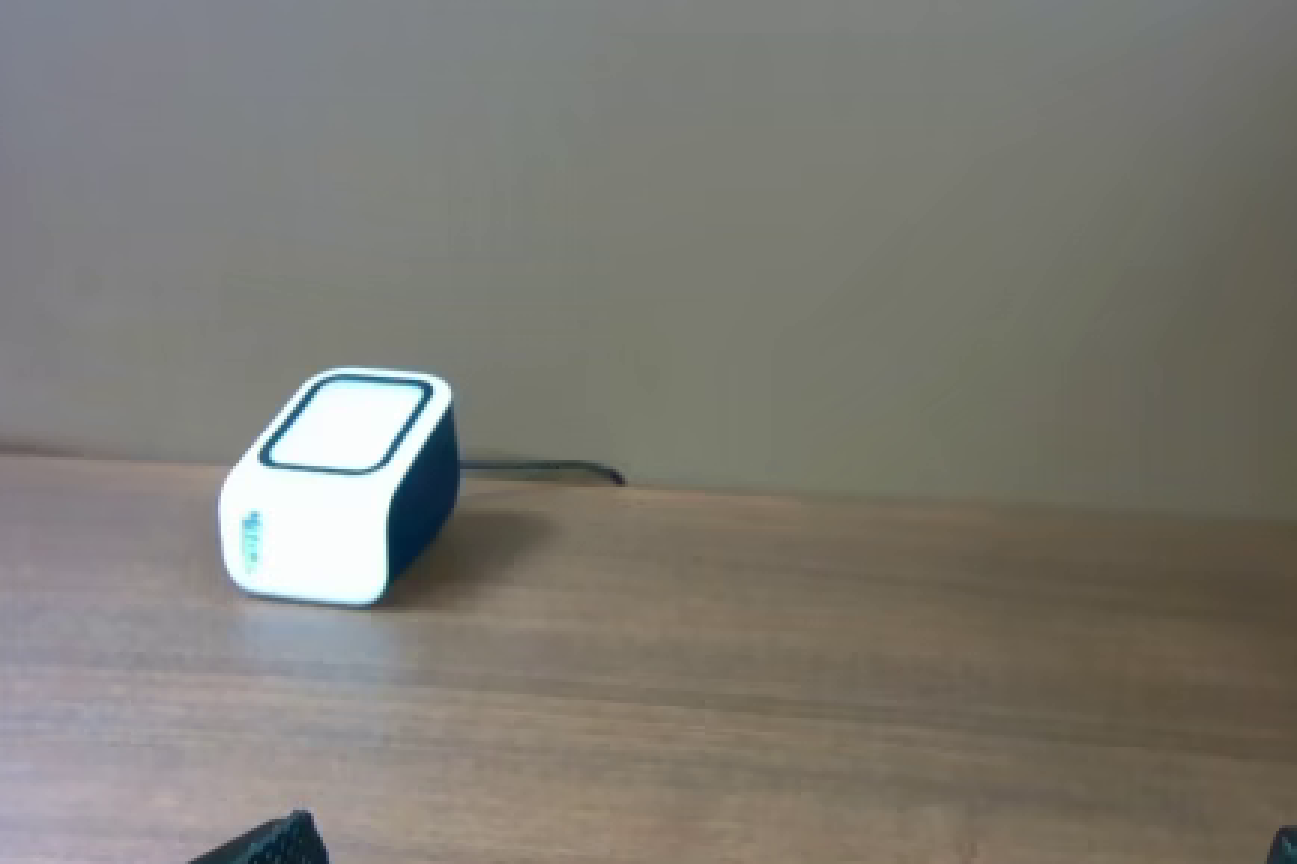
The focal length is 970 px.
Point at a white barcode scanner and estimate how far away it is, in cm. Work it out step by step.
Pixel: (345, 479)
Opposite edges: (225, 487), (458, 487)
Size in pixels = 458 - 225 = 233 px
Physical size ~ 11.6 cm
Depth = focal length * physical size / size in pixels = 970 * 11.6 / 233 = 48.3 cm
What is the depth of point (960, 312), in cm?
58.1
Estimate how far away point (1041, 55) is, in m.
0.52
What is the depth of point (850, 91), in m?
0.53
